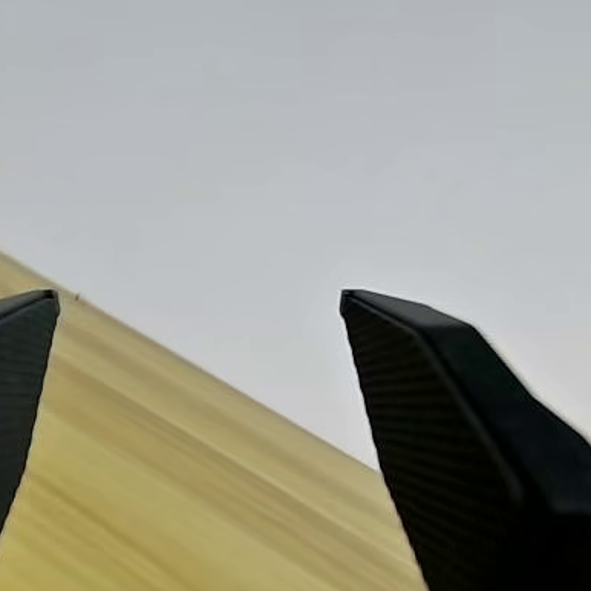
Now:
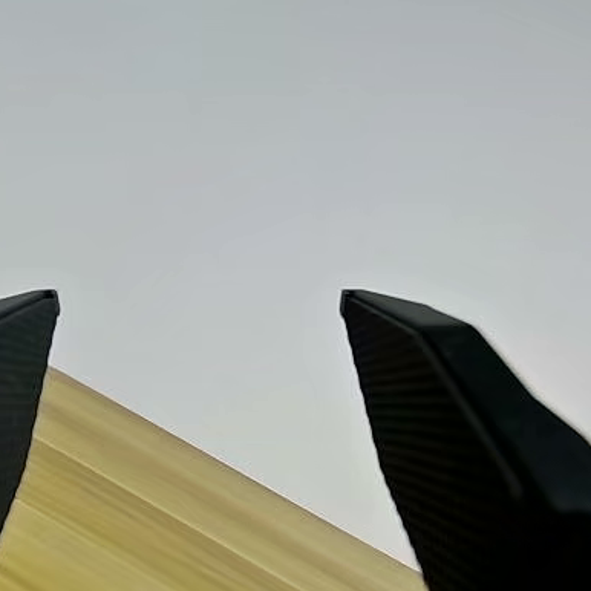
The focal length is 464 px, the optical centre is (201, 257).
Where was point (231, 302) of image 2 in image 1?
[286, 249]
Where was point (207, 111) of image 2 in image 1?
[266, 35]
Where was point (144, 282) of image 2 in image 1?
[193, 227]
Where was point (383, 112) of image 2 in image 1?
[470, 33]
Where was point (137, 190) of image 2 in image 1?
[186, 127]
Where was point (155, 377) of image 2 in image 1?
[202, 327]
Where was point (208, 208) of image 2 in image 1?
[264, 146]
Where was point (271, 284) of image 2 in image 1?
[331, 229]
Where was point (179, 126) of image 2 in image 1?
[235, 54]
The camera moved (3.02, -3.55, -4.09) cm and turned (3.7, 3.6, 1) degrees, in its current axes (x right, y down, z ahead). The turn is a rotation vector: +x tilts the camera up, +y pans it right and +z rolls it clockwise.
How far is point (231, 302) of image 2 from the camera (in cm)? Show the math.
In image 1: (286, 249)
Lens distortion: small
Corrected for the turn = (286, 249) rotated by (-3.7, -3.6, -1) degrees = (256, 278)
Disparity in x = 256 - 231 = 25 px
Pixels from centre = 256 - 201 = 55 px
Depth = (focal length * move right - pixels from centre * move ahead) / disparity = (464 * 3.02 - 55 * (-4.09)) / 25 = (1401.28 - (-224.95)) / 25 = 1626.23 / 25 = 65.0 cm
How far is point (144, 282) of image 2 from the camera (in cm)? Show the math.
In image 1: (193, 227)
Lens distortion: small
Corrected for the turn = (193, 227) rotated by (-3.7, -3.6, -1) degrees = (164, 257)
Disparity in y = 257 - 282 = -25 px
Pixels from centre = 257 - 257 = 0 px
Depth = (focal length * move down - pixels from centre * move ahead) / disparity = (464 * (-3.55) - 0 * (-4.09)) / (-25) = (-1647.2 - 0) / (-25) = -1647.2 / (-25) = 65.9 cm
